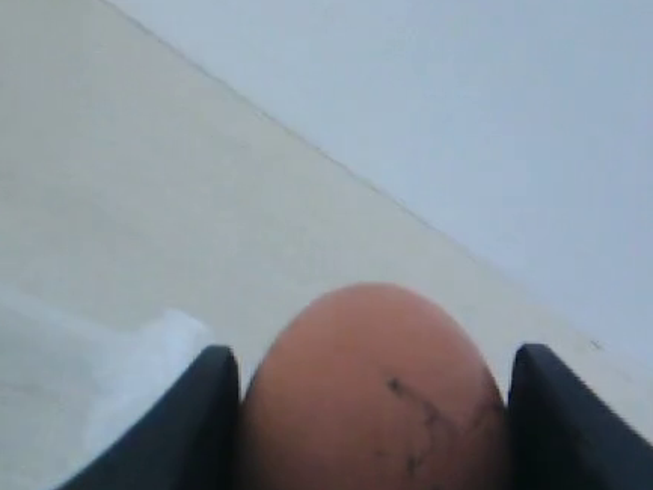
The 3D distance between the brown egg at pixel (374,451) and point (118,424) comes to 292mm.
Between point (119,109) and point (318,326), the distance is 366mm.
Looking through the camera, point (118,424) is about 363mm away.
